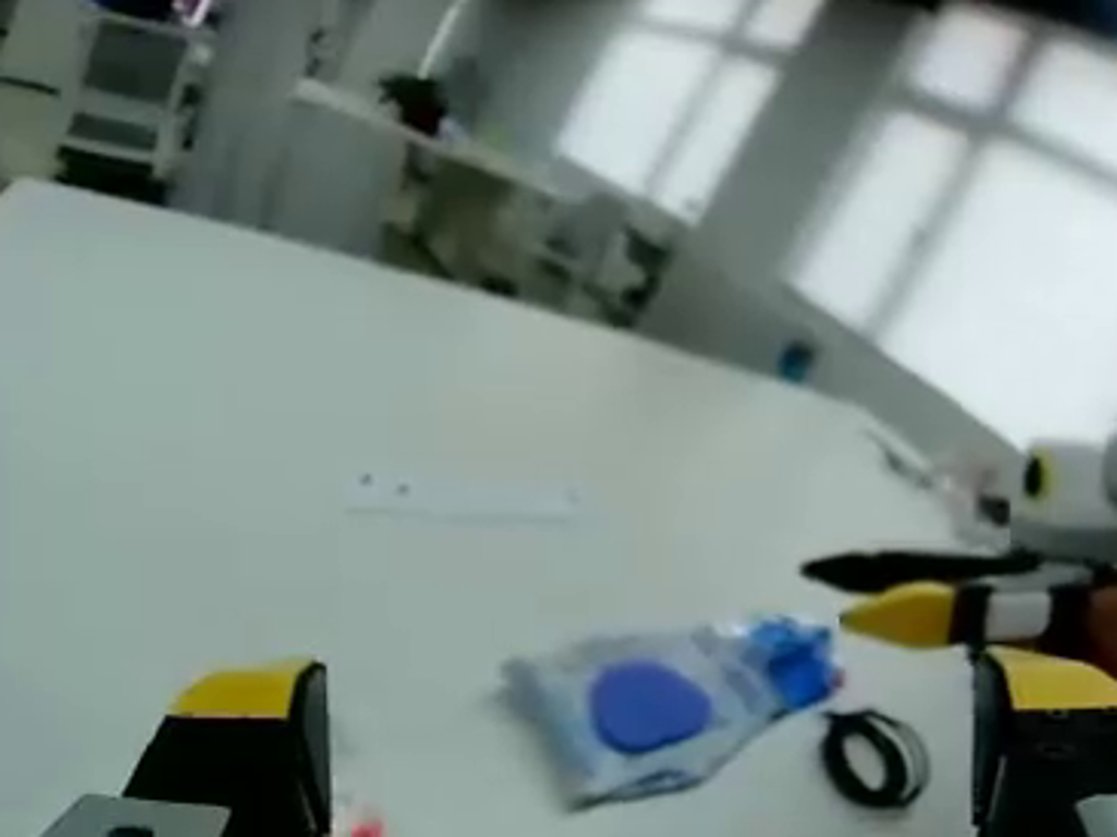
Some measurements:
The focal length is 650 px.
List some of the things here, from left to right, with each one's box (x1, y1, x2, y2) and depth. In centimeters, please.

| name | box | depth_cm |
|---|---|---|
| green potted plant | [378, 73, 449, 137] | 313.9 |
| blue plastic packet | [504, 617, 836, 806] | 41.1 |
| black cable tie roll | [821, 709, 928, 810] | 50.7 |

